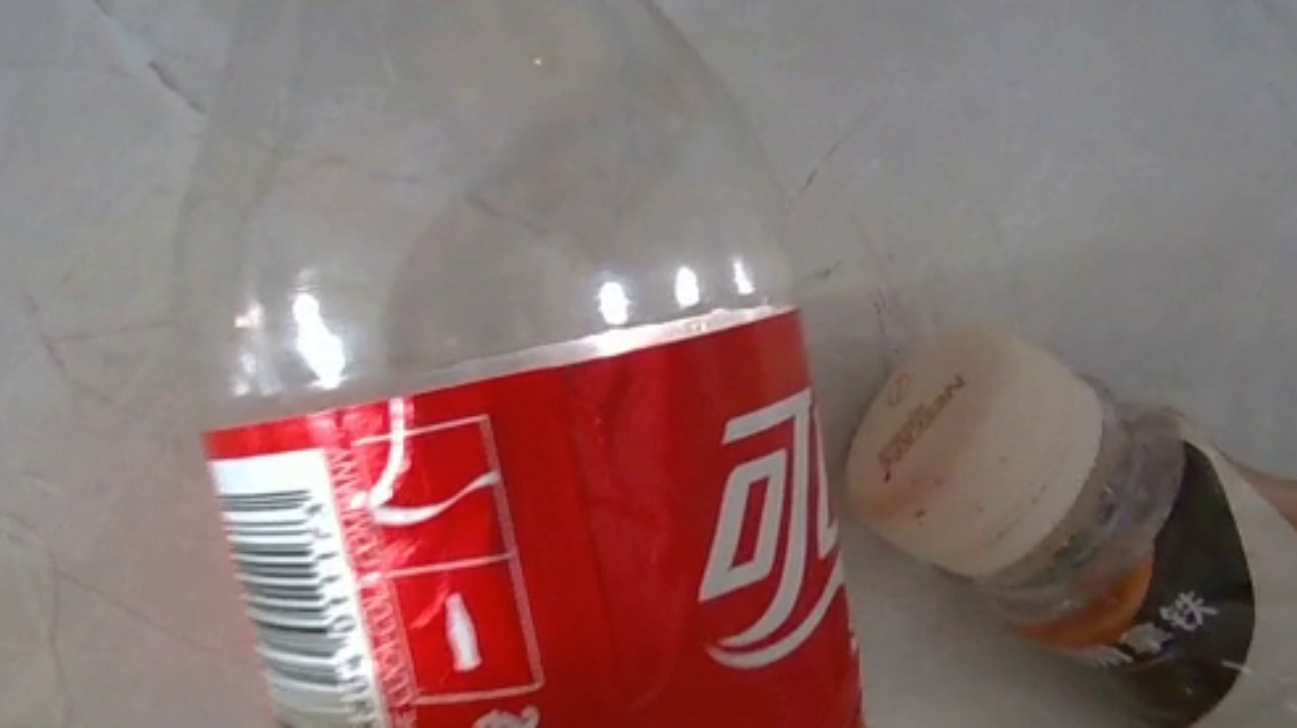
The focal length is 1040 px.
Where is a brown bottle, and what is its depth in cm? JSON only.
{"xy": [1190, 573], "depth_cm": 13.2}
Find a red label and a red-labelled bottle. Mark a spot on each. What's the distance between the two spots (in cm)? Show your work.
Red label: pixel (547, 600), depth ≈ 8.3 cm
Red-labelled bottle: pixel (499, 373), depth ≈ 8.1 cm
Gap across the image ≈ 1.8 cm
Depth gap = 8.3 − 8.1 = 0.2 cm
Total distance = √(gap across the image² + depth gap²) = √(1.8² + 0.2²) = 1.8 cm
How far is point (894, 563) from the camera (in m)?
0.163
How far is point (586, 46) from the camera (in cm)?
14.2
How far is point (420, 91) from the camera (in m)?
0.136
